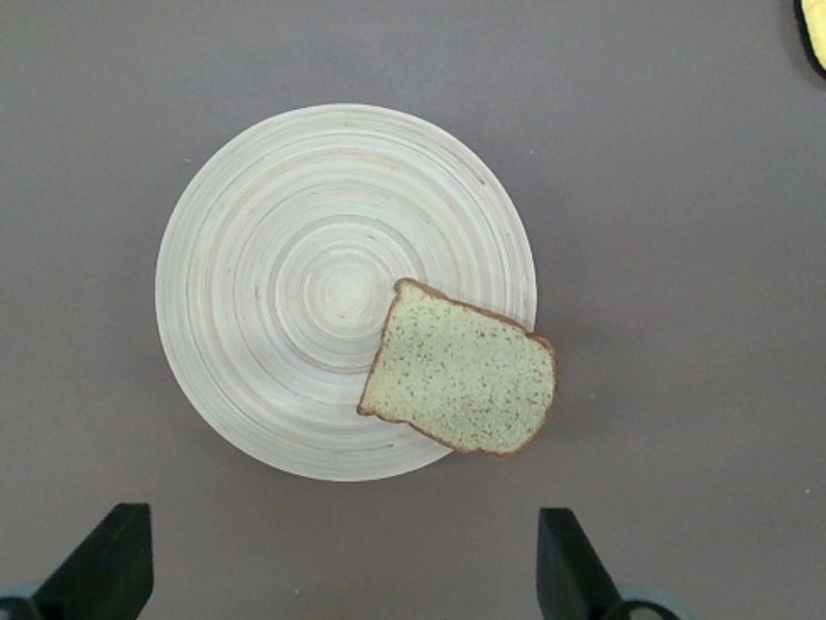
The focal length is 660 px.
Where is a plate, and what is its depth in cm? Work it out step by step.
Location: (284, 284)
Edge pixels: (233, 443), (443, 132)
Size in the image = √((443 − 233)² + (443 − 132)²) = 375 px
Real size ≈ 30.5 cm
Distance from the camera = focal length × real size ÷ size in the image = 660 × 30.5 ÷ 375 = 53.7 cm
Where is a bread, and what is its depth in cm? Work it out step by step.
Location: (460, 372)
Edge pixels: (380, 344), (550, 411)
Size in the image = √((550 − 380)² + (411 − 344)²) = 183 px
Real size ≈ 14.0 cm
Distance from the camera = focal length × real size ÷ size in the image = 660 × 14.0 ÷ 183 = 50.5 cm
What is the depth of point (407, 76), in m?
0.530
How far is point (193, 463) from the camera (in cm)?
57.0
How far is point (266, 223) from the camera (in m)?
0.530
